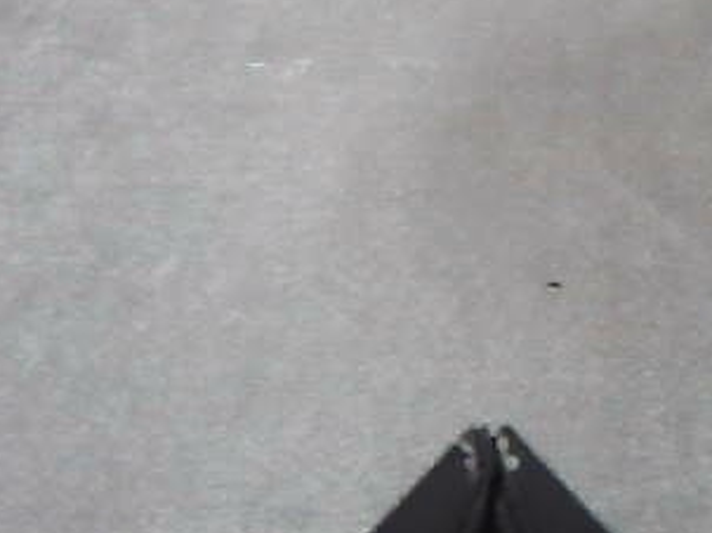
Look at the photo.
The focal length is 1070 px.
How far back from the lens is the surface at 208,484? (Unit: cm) 26.3
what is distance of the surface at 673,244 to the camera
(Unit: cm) 30.6
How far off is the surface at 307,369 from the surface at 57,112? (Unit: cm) 16.6
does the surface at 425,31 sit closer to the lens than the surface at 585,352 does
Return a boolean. false
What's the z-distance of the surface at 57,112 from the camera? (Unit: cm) 39.7
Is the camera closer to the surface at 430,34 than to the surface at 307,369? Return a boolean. false
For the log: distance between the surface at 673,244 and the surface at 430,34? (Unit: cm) 15.1
